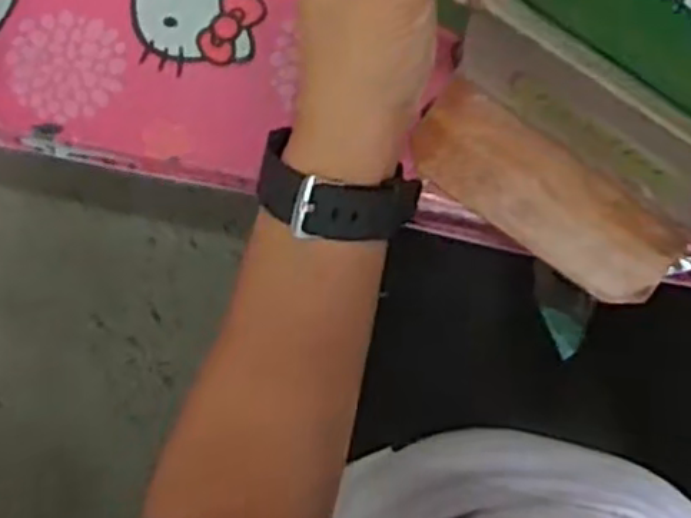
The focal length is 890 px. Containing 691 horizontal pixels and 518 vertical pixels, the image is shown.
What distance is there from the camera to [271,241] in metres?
0.359

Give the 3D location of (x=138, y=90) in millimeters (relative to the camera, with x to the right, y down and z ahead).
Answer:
(-116, -94, 495)

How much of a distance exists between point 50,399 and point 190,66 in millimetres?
1242

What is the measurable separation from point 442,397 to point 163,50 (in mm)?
275

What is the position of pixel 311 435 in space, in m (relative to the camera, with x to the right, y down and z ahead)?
(-0.014, 0.074, 0.373)

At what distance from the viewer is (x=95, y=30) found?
0.496m

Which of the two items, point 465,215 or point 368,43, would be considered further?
point 465,215

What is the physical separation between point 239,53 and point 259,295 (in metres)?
0.177

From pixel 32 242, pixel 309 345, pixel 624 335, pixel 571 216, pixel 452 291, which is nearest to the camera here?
pixel 309 345

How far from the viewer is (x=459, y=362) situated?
57.6 centimetres

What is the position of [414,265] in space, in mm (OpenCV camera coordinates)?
(43, 4, 556)

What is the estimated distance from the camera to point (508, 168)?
18.34 inches

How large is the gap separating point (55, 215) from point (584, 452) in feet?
4.000

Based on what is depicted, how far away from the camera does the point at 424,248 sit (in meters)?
0.555

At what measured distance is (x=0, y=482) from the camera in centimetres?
158.8

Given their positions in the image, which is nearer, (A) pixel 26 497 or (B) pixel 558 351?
(B) pixel 558 351

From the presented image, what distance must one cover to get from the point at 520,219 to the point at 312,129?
17.0 centimetres

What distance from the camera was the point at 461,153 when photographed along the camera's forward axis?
469mm

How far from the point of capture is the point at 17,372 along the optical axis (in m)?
1.563

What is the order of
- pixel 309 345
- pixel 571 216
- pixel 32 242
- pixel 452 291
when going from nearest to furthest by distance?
pixel 309 345 < pixel 571 216 < pixel 452 291 < pixel 32 242

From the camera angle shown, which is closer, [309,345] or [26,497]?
[309,345]

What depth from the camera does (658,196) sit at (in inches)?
17.56

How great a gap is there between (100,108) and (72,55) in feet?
0.112
